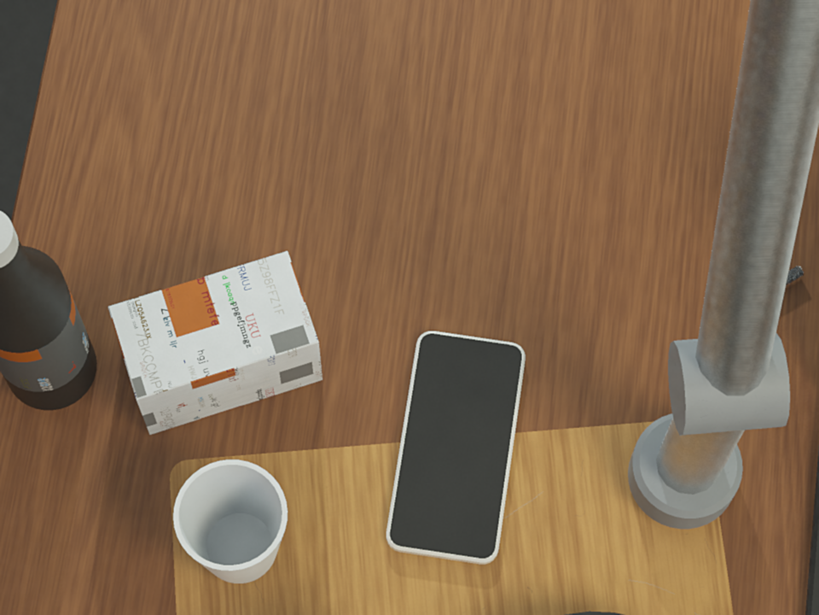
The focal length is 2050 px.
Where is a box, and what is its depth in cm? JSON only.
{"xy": [217, 342], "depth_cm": 126.9}
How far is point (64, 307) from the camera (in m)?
1.215
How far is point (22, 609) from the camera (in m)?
1.287
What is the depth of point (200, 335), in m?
1.270
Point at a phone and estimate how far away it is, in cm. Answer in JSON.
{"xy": [455, 448], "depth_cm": 131.7}
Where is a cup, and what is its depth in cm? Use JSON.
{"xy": [231, 519], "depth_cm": 130.4}
